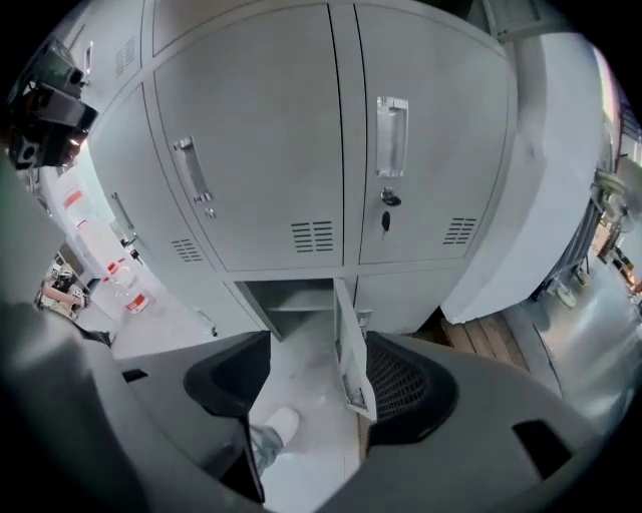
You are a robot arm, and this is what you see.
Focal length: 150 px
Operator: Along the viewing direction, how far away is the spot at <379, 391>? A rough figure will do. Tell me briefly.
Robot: Around 0.07 m.
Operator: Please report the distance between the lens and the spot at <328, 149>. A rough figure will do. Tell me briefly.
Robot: Depth: 0.17 m.
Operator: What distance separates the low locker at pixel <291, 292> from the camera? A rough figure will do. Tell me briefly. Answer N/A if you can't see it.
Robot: Roughly 0.56 m from the viewpoint.
